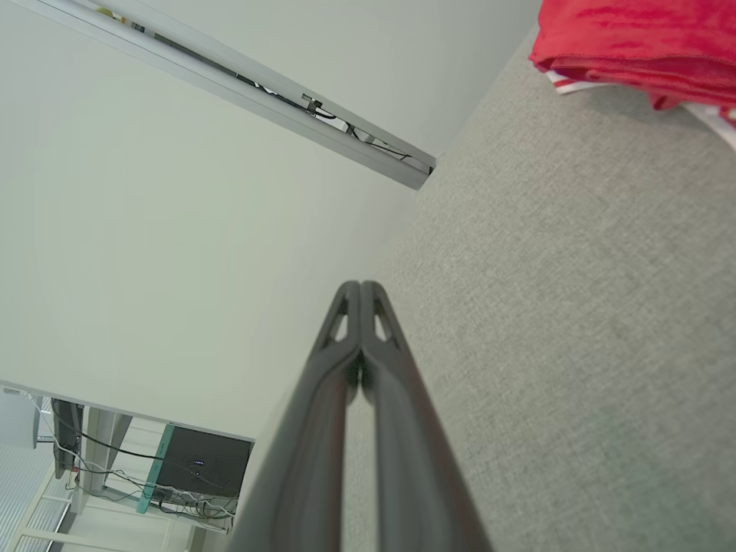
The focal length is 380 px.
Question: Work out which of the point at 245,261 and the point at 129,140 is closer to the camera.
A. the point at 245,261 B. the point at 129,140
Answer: B

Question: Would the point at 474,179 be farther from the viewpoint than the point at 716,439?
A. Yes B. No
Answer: A

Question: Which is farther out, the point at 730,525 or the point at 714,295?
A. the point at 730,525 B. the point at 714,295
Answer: B

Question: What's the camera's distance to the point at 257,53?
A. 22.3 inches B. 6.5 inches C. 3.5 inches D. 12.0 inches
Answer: A

